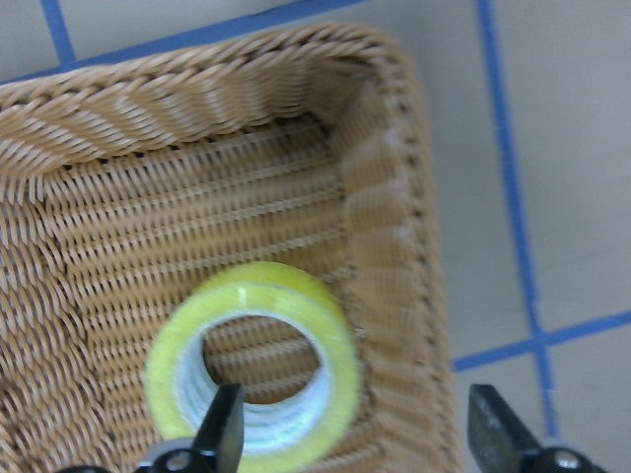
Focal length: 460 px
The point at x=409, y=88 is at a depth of 0.205 m.
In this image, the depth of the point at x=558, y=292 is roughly 0.296 m.
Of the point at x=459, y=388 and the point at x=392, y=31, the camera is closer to the point at x=392, y=31.
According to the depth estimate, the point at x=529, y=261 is 0.292 m from the camera.
